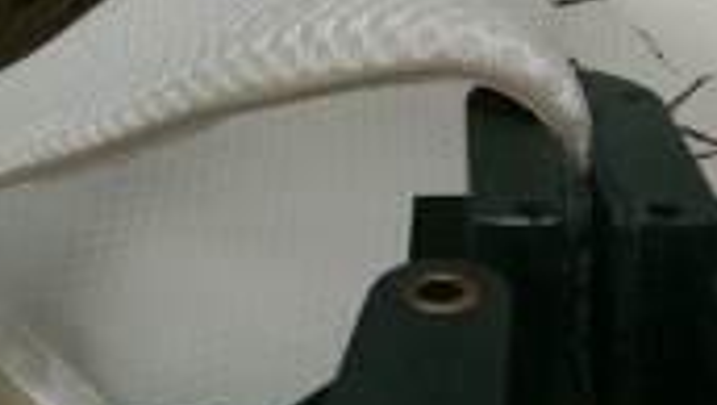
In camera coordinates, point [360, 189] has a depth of 205 mm.
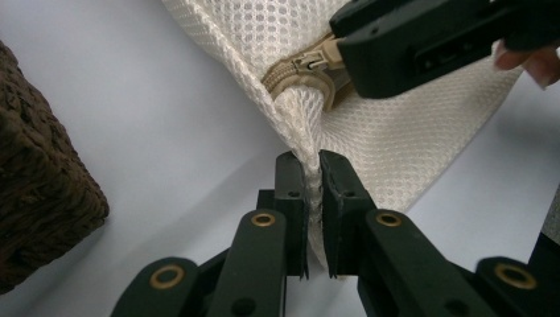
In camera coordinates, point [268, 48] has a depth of 97 mm.
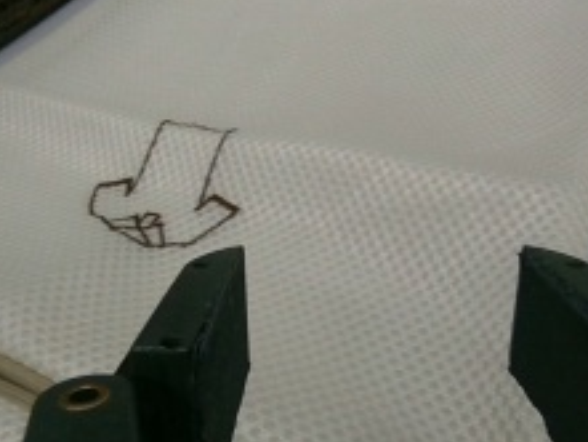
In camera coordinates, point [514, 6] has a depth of 277 mm.
